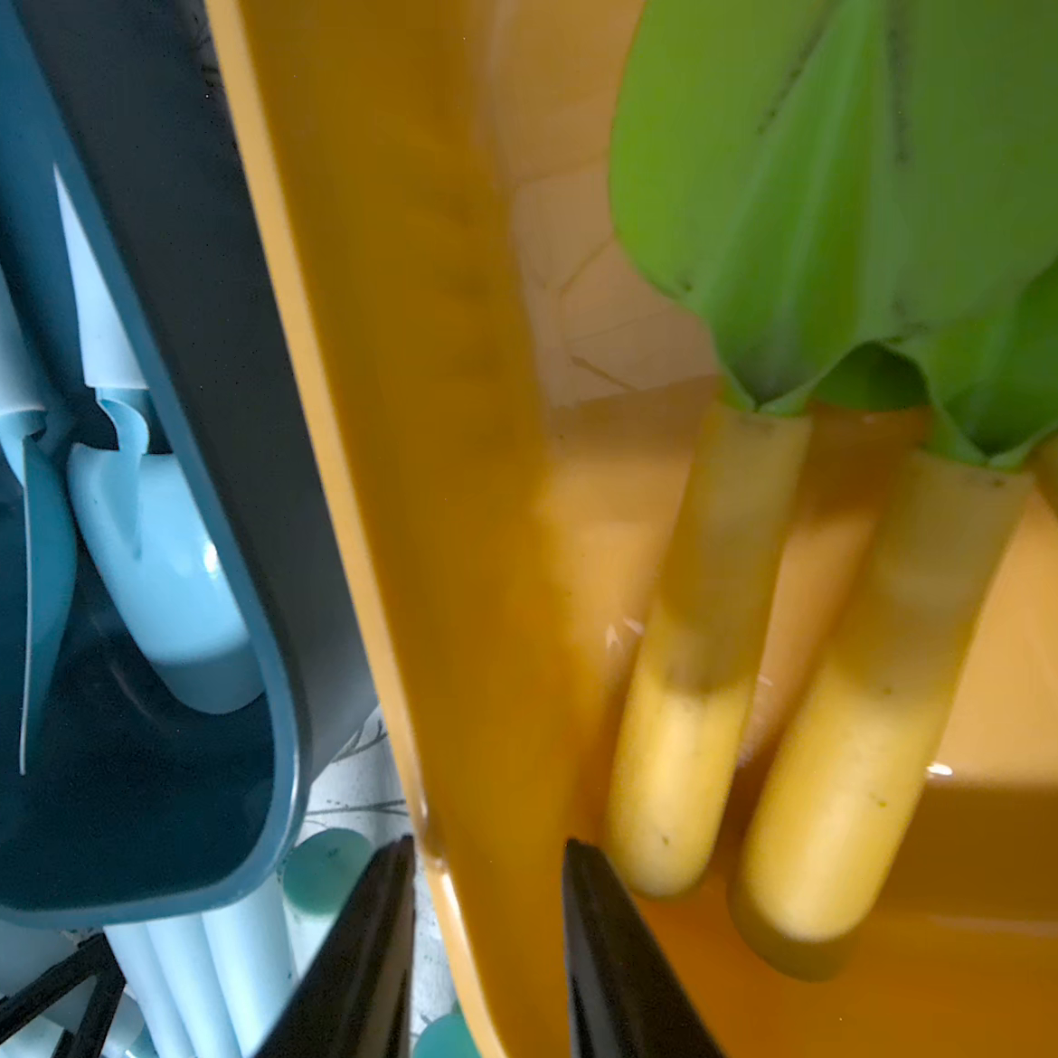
[request] Would nudging the camera leftward bring the wooden handle located at (694, 684) closer to the middle of the view?
[reply] No
[request] With the camera held level facing north, which way from centre lies the wooden handle located at (694, 684), west or east?
[reply] East
